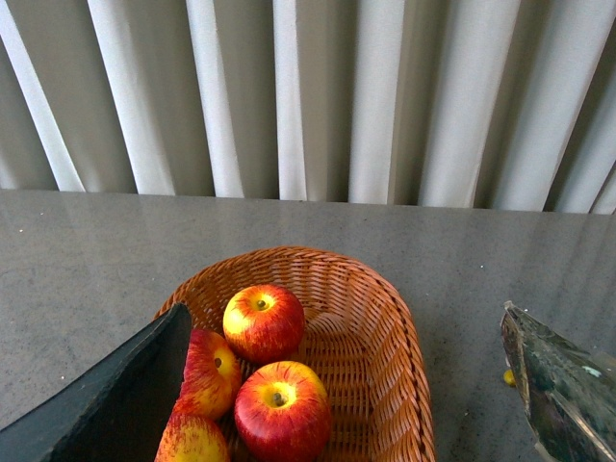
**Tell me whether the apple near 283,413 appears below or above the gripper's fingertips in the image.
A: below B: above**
A

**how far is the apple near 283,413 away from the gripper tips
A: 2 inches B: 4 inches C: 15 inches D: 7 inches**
D

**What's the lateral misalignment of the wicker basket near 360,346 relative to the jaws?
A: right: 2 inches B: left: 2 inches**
A

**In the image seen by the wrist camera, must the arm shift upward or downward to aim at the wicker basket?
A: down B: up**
A

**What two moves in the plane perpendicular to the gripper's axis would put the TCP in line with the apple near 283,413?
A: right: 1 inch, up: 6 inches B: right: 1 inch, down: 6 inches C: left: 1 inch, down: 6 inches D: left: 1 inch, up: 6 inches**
C

